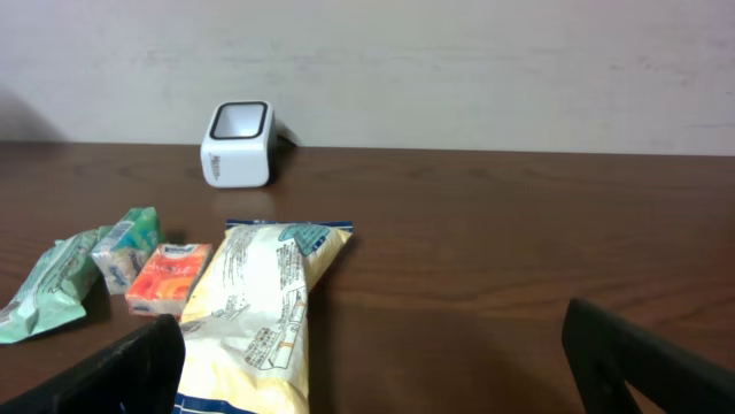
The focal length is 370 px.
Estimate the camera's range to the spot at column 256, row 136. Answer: 492 mm
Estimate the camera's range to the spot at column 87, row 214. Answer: 462 mm
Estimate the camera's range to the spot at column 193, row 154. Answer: 614 mm
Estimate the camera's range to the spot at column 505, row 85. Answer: 546 mm
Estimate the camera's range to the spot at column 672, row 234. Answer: 400 mm
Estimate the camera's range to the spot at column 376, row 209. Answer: 455 mm
